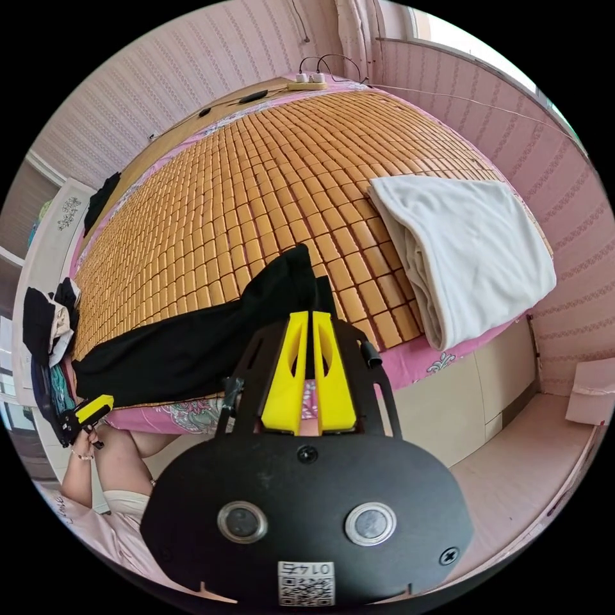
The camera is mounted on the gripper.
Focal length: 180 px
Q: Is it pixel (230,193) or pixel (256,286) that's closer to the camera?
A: pixel (256,286)
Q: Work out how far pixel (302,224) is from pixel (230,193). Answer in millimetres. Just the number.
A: 177
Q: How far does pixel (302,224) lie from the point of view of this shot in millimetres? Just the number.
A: 228
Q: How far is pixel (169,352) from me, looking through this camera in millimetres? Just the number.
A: 220
